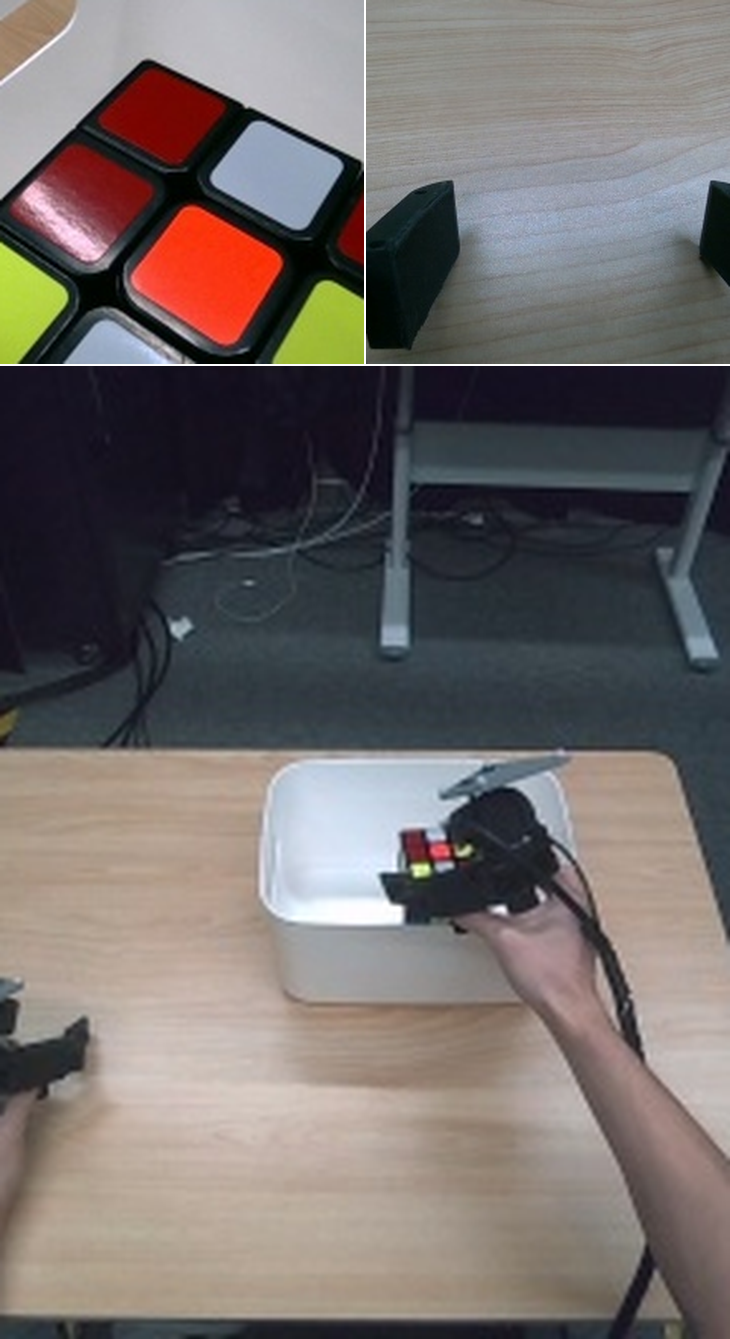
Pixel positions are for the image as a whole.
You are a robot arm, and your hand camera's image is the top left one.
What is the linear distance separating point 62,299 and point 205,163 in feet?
0.093

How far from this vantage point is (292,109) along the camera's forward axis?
0.258 meters

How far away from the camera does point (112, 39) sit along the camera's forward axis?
261 millimetres

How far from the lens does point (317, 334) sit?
6.7cm

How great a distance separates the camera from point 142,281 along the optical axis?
69 millimetres

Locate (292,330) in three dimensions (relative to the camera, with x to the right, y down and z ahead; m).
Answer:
(0.013, 0.018, 0.067)

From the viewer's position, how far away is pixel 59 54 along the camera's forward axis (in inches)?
9.38

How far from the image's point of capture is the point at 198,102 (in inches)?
3.40

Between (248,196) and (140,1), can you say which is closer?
(248,196)

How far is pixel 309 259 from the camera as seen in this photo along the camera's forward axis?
0.076 meters

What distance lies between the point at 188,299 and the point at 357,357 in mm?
21

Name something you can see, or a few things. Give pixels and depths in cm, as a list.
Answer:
- scrambled puzzle cube (208,281): 7.0 cm

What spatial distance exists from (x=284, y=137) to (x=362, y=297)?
0.026 metres

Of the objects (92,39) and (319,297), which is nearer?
(319,297)

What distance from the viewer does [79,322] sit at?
66 mm

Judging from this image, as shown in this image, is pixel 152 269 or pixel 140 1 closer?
pixel 152 269

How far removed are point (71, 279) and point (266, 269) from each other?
0.025m

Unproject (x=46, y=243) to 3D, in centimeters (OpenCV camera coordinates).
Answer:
(-1.8, 0.8, 7.2)
